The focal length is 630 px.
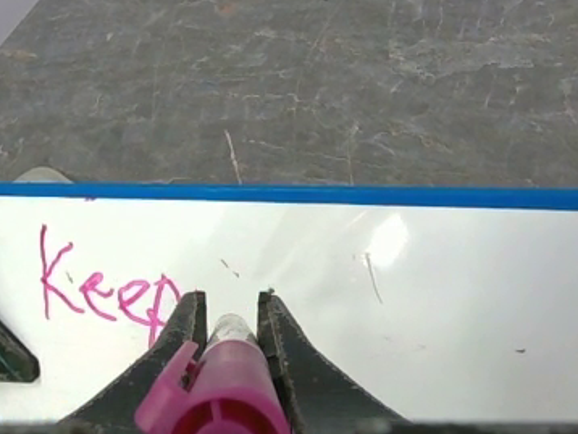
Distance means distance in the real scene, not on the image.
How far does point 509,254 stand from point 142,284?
0.15m

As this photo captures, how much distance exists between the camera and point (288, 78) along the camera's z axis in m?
0.48

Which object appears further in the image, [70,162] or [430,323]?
[70,162]

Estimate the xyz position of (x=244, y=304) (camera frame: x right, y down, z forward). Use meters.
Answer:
(-0.018, 0.035, 0.250)

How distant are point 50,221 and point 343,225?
0.14 meters

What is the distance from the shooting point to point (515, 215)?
20.5cm

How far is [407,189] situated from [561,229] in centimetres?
4.9

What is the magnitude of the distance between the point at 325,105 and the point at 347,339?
252 millimetres

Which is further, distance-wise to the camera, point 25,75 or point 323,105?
point 25,75

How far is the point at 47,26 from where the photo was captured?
0.65 meters

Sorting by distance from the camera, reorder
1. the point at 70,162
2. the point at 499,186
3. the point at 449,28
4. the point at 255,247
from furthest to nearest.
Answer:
the point at 70,162 → the point at 449,28 → the point at 499,186 → the point at 255,247

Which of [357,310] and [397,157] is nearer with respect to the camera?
[357,310]

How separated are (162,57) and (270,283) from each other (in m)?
0.36

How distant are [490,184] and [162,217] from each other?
21.0 centimetres

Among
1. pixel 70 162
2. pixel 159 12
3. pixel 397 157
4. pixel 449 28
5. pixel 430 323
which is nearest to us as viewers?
pixel 430 323

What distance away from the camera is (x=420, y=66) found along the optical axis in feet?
1.45

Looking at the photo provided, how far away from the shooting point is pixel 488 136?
1.299ft

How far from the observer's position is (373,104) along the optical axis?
440mm

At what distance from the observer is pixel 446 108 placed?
1.365 feet

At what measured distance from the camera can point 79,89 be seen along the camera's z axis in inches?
22.54

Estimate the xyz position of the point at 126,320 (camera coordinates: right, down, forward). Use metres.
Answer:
(-0.072, 0.046, 0.274)

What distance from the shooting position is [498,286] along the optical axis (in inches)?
8.34

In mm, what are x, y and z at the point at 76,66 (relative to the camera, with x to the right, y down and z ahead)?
(-203, -144, 593)
